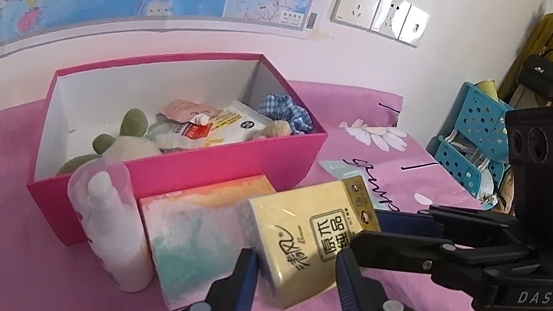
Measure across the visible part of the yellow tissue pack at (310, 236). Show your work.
Physical size ~ 5.1 cm
Edges: (299, 188), (323, 292)
Apparent size = sqrt((323 - 299)**2 + (292 - 188)**2) = 107 px
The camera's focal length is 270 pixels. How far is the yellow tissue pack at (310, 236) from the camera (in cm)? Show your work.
Depth = focal length * physical size / apparent size = 270 * 5.1 / 107 = 12.9 cm
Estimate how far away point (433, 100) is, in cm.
69.8
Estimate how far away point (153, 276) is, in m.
0.211
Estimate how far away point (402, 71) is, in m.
0.552
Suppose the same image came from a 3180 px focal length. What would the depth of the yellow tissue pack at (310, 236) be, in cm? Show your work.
Depth = focal length * physical size / apparent size = 3180 * 5.1 / 107 = 151.6 cm
